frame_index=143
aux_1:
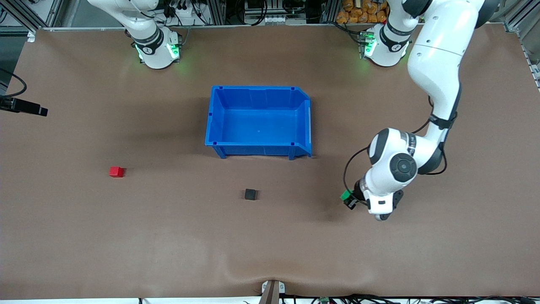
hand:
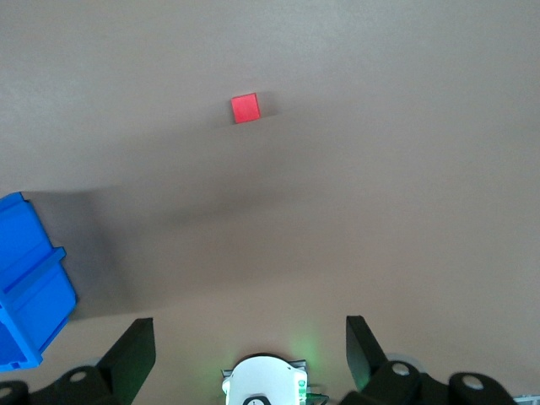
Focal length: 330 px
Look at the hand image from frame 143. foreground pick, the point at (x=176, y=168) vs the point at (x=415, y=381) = point at (x=415, y=381)
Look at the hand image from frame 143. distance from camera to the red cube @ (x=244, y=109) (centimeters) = 47
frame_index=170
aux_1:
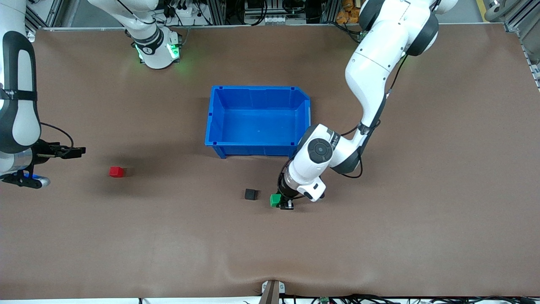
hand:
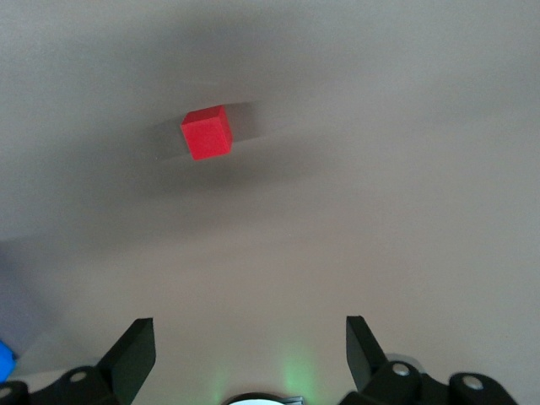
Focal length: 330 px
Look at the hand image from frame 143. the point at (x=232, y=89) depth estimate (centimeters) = 49
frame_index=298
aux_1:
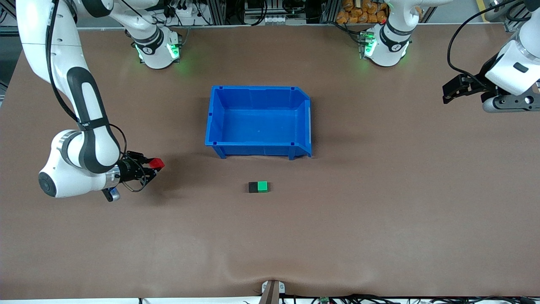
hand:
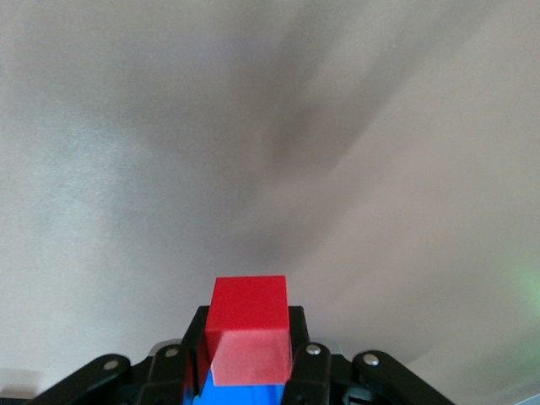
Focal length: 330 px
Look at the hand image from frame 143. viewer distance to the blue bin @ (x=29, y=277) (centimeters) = 52
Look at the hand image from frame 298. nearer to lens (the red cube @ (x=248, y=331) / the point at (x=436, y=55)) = red cube @ (x=248, y=331)
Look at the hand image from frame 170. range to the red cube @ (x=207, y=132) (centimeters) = 28
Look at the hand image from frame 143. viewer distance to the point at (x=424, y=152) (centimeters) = 52
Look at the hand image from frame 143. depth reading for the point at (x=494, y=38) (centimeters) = 45
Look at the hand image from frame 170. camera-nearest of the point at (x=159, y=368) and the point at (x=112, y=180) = point at (x=112, y=180)
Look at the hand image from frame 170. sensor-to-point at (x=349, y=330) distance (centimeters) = 14
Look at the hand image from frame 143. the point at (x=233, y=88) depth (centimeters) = 49
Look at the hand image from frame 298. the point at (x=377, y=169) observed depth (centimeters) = 22
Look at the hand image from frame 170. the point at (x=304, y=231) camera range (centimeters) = 39
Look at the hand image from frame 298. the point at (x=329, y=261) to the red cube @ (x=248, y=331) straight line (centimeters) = 15
